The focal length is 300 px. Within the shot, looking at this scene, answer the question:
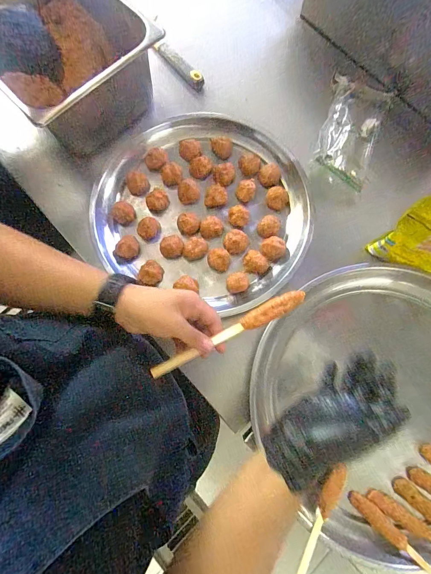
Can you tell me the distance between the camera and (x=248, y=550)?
0.927ft

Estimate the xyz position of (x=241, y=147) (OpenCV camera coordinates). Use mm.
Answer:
(51, -273, 592)

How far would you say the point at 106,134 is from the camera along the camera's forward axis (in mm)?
592

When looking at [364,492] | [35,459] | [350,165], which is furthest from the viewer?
[350,165]

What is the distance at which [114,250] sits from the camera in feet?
1.80

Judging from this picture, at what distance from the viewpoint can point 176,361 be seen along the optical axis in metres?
0.37

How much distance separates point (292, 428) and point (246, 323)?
0.13 meters

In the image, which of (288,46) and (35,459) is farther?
(288,46)

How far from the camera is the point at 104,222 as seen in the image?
571 millimetres

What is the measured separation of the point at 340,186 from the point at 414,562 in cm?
58.7

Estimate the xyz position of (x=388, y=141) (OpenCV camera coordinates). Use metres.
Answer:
(0.403, -0.339, 0.705)

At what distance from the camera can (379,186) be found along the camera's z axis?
0.76 m

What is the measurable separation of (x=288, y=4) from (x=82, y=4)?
1.504 feet

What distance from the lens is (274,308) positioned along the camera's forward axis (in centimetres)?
37.3

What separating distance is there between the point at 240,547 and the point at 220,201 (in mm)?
498

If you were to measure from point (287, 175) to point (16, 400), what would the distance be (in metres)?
0.55

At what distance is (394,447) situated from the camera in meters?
0.50

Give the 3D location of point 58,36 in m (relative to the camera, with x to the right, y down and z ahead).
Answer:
(-0.316, -0.505, 0.611)

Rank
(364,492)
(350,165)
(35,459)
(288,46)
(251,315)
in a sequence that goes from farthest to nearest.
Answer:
(288,46), (350,165), (364,492), (251,315), (35,459)

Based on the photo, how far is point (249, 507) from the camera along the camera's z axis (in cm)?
30.2

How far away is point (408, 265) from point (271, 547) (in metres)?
0.47

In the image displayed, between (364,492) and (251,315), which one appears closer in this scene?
(251,315)

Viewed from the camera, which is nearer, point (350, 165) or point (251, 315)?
point (251, 315)
